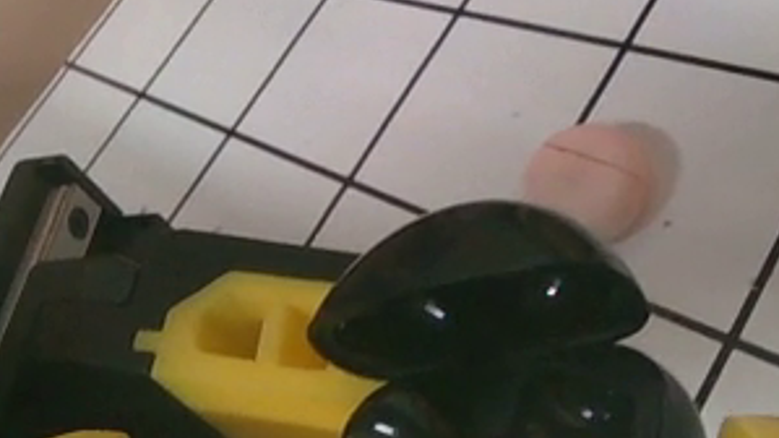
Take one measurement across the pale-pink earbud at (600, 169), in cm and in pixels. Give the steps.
True size ≈ 5.0 cm
Edge pixels: (548, 141), (664, 205)
Size in pixels = √((664 − 548)² + (205 − 141)²) = 132 px
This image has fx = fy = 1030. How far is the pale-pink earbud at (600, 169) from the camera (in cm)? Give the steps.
Distance = focal length × true size ÷ size in pixels = 1030 × 5.0 ÷ 132 = 39.0 cm
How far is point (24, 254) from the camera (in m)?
0.178
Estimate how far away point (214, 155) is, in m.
0.549
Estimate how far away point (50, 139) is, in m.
0.653
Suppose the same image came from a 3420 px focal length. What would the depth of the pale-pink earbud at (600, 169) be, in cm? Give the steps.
Distance = focal length × true size ÷ size in pixels = 3420 × 5.0 ÷ 132 = 129.5 cm
